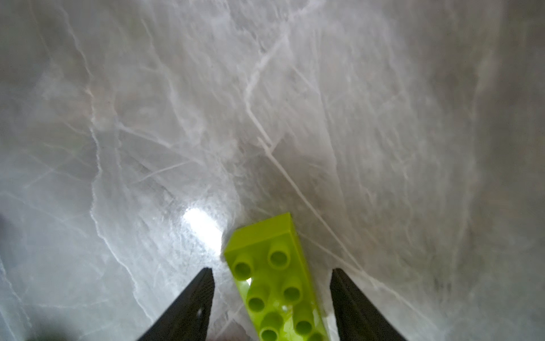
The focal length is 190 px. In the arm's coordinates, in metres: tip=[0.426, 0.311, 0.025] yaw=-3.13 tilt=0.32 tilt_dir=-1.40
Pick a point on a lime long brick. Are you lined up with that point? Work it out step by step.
Lime long brick: pixel (274, 283)
Spot straight below the gripper: (272, 279)
Error right in the image ≈ 0.001 m
Error up in the image ≈ 0.007 m, ignoring height (the point only appears below the landing spot because of the viewpoint)
Image right, in the arm's axes = (cos(yaw), sin(yaw)) = (cos(-3.13), sin(-3.13)) = (-1.000, -0.012)
Image up, in the arm's axes = (-sin(yaw), cos(yaw)) = (0.012, -1.000)
Move = error right × image right + error up × image up = 0.001 × (-1.000, -0.012) + 0.007 × (0.012, -1.000) = (-0.001, -0.007) m
Target = tip + move = (0.426, 0.311) + (-0.001, -0.007) = (0.425, 0.304) m
Length of the move = √((-0.001)² + (-0.007)²) = 0.007 m
Lined up (within 0.02 m)? 0.007 < 0.02, so yes
